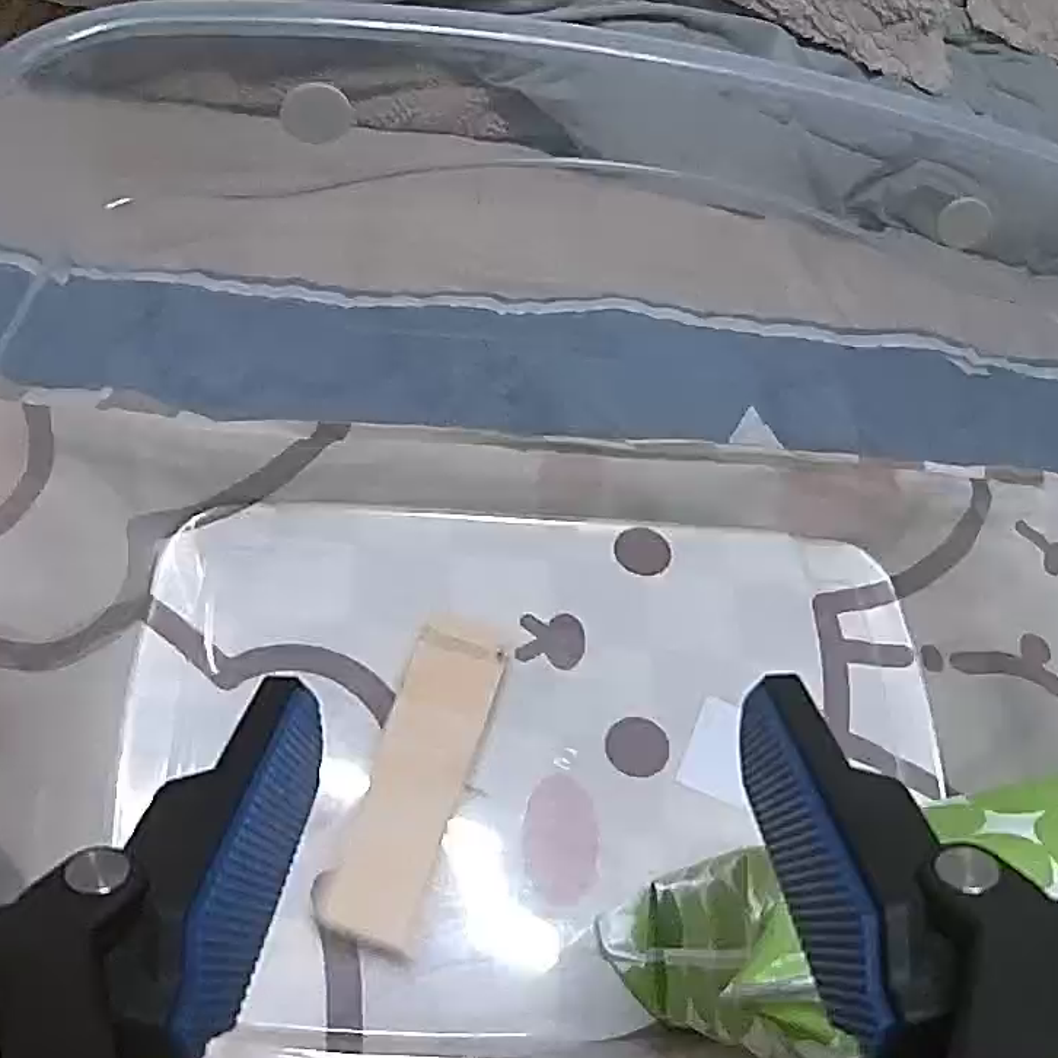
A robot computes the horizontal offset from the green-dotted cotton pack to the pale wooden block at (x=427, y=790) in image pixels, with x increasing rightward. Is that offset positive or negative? negative
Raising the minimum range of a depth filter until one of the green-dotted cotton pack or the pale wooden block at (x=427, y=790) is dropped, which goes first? the green-dotted cotton pack
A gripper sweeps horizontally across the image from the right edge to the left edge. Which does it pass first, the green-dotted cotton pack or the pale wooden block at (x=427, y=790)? the green-dotted cotton pack
